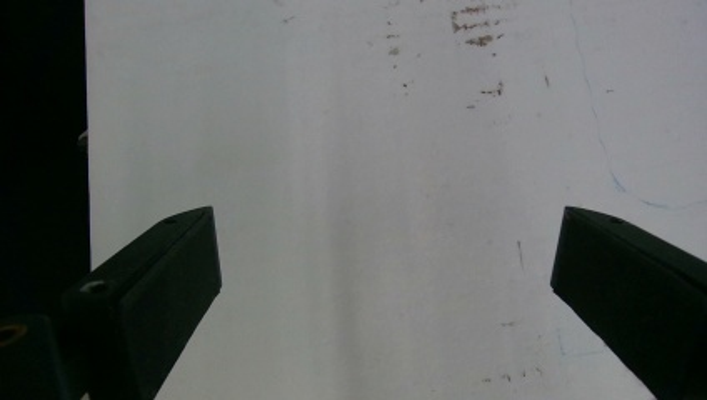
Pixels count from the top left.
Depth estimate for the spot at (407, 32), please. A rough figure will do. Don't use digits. twenty-two centimetres
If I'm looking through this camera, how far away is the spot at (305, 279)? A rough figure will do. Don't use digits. twenty centimetres
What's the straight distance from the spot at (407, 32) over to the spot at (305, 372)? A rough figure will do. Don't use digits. twenty-one centimetres
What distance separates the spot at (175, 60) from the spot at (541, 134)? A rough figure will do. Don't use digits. twenty-two centimetres
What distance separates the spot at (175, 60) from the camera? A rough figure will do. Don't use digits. twenty-two centimetres
